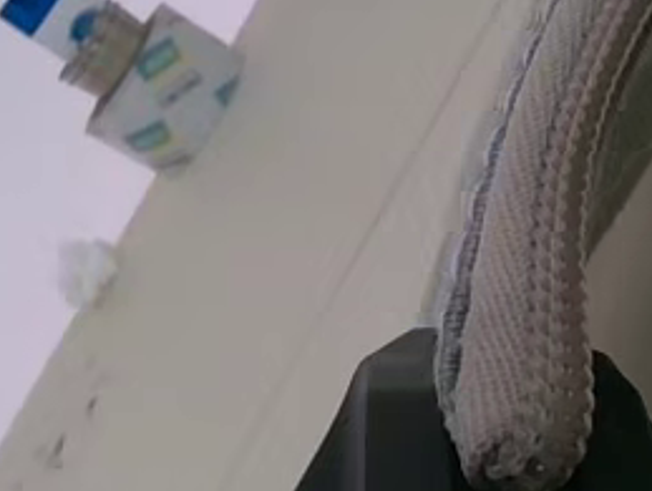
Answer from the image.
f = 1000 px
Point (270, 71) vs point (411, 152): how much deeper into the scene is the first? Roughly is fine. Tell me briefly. Seen from the camera, point (270, 71) lies further off than point (411, 152) by about 22 cm.
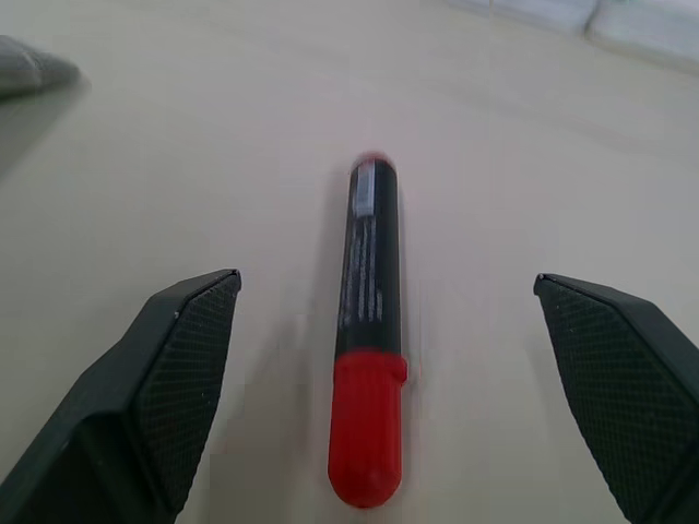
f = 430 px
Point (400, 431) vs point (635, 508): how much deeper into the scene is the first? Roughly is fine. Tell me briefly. Seen from the camera, point (400, 431) lies further off than point (635, 508) by about 3 cm.
